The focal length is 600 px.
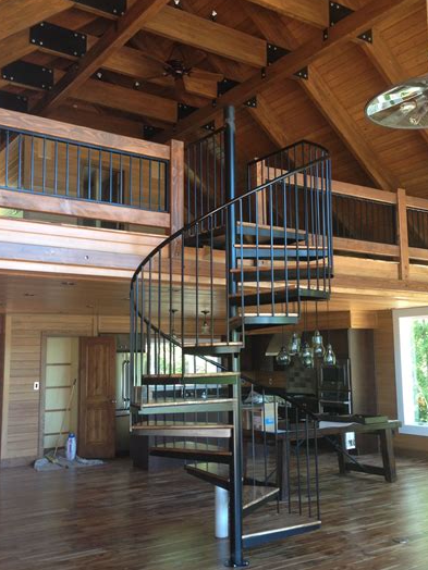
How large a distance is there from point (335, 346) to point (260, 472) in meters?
2.95

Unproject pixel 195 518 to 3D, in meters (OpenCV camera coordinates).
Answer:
(-0.19, 2.40, 6.21)

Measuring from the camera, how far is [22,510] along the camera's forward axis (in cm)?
666

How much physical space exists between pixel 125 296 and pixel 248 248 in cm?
244

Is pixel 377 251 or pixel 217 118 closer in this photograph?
pixel 377 251

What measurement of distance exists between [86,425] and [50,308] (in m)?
2.23

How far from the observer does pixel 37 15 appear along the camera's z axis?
6485 mm

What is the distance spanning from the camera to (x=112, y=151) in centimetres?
550

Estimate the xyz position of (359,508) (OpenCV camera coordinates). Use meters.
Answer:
(1.57, 2.41, 6.47)

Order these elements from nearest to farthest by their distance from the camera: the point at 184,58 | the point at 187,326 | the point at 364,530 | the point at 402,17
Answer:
the point at 364,530 → the point at 402,17 → the point at 184,58 → the point at 187,326

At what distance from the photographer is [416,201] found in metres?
7.87

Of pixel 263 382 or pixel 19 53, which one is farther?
pixel 263 382

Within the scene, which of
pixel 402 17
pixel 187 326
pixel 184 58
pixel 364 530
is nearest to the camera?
pixel 364 530

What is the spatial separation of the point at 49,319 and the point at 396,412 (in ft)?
19.6

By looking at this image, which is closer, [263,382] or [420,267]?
[420,267]

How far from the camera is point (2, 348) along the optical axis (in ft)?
31.1

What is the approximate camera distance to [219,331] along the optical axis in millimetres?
11858

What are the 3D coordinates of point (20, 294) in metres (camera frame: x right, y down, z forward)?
(-2.19, 0.10, 6.86)

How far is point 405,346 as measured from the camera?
10.1 m

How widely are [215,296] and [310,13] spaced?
361cm

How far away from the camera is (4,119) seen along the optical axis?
492 cm

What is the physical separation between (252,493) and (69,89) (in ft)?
19.2

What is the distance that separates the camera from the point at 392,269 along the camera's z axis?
7504mm
